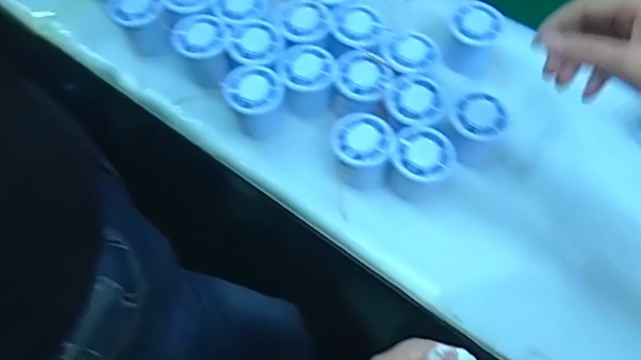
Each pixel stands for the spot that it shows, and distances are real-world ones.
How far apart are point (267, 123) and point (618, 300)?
1.246 feet

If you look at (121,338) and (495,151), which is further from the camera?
(495,151)

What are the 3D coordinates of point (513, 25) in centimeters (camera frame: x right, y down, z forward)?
(21.3, -17.0, 57.7)

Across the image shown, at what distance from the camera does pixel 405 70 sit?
1.711ft

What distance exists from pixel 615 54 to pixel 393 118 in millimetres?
231

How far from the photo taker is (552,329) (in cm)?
48.8

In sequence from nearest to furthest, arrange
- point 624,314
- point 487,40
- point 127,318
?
point 127,318, point 624,314, point 487,40

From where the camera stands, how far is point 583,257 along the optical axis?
504 millimetres

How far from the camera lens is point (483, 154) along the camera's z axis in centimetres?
52.9

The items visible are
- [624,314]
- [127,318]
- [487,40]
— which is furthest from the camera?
[487,40]

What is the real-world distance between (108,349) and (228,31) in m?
0.333

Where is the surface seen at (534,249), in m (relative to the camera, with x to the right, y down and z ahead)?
(0.209, 0.068, 0.513)

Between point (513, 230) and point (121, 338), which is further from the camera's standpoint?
point (513, 230)

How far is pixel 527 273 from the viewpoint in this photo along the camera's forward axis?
1.668 feet

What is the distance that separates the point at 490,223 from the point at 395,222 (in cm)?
9.5

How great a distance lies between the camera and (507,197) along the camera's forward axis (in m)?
0.524

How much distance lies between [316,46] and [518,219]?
26.7 cm

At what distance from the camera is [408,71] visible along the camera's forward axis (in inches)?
20.49

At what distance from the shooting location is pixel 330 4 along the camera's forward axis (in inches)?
22.12

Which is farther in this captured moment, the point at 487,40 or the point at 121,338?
the point at 487,40

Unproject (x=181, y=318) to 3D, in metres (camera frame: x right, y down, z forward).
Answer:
(-0.119, 0.118, 0.447)

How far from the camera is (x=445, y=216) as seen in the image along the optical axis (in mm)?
524

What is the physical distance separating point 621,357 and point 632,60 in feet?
1.001
